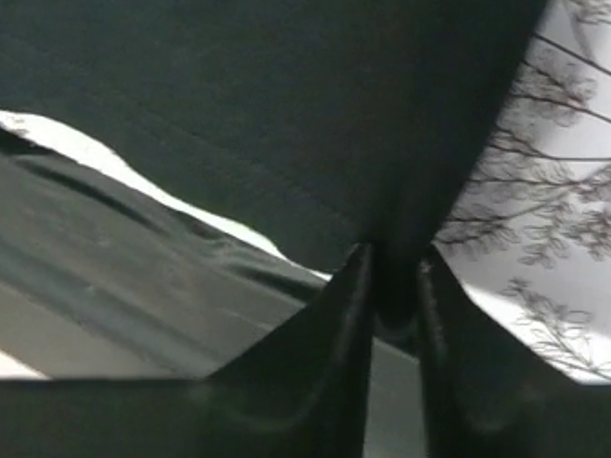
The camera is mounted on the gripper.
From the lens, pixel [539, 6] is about 10 cm away.
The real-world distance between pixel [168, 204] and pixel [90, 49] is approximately 5 cm.
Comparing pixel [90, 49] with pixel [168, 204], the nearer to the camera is pixel [90, 49].
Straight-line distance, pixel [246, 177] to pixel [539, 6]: 8 cm.
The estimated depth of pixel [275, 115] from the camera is 14 cm.
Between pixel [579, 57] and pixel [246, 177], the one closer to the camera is pixel [579, 57].
